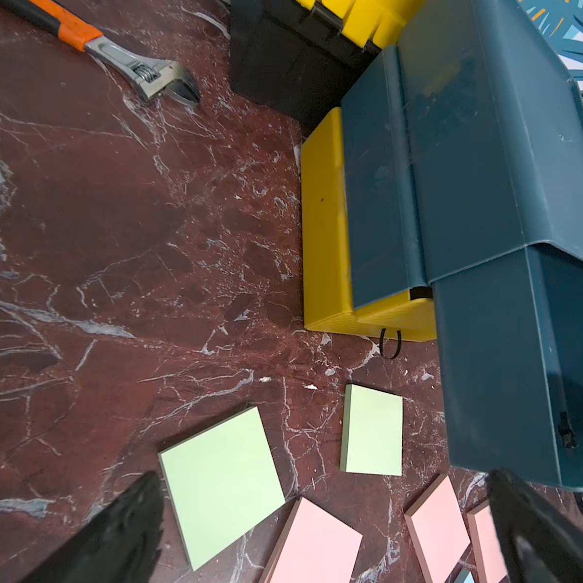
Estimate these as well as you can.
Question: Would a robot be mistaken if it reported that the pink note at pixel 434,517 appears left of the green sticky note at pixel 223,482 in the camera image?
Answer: Yes

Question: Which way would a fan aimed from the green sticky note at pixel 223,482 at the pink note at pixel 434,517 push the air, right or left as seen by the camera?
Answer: Right

